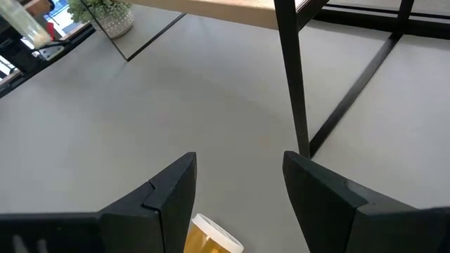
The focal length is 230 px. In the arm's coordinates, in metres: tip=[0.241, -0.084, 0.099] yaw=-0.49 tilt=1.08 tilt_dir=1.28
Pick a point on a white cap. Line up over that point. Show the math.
White cap: pixel (221, 236)
Where the gripper would land: (283, 229)
Error right in the image: about -0.042 m
Error up in the image: about -0.011 m
Image right, in the arm's axes = (cos(yaw), sin(yaw)) = (cos(-0.49), sin(-0.49)) = (0.882, -0.471)
Image up, in the arm's axes = (-sin(yaw), cos(yaw)) = (0.471, 0.882)
Move = error right * image right + error up * image up = -0.042 * (0.882, -0.471) + (-0.011) * (0.471, 0.882) = (-0.042, 0.010) m
Target = tip + move = (0.241, -0.084) + (-0.042, 0.010) = (0.199, -0.074) m
Distance to move = sqrt((-0.042)^2 + 0.010^2) = 0.043 m
Lined up before moving (within 0.02 m)? 0.043 >= 0.02, so no
